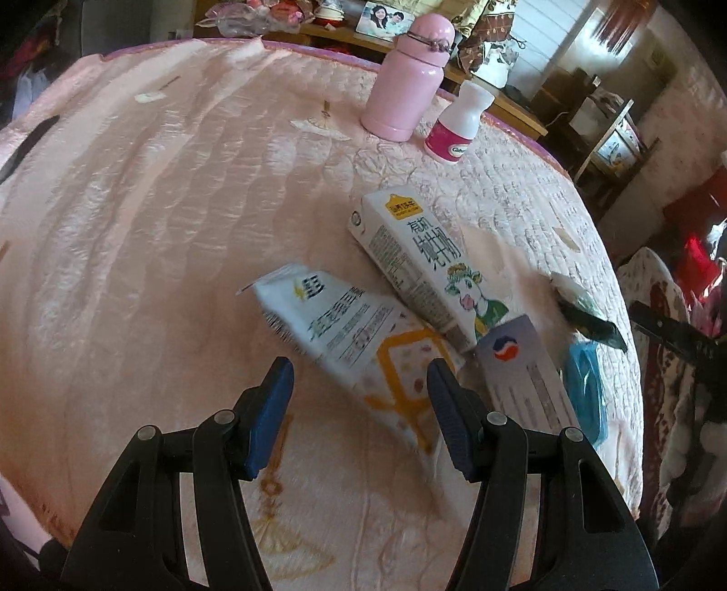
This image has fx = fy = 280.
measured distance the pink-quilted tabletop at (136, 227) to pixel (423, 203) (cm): 21.4
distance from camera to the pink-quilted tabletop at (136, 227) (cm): 15.4
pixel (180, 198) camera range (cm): 17.6
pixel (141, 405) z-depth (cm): 11.1
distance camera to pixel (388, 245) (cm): 17.3
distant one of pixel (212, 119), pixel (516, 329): pixel (212, 119)
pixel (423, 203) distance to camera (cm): 18.7
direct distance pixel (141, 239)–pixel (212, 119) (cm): 17.1
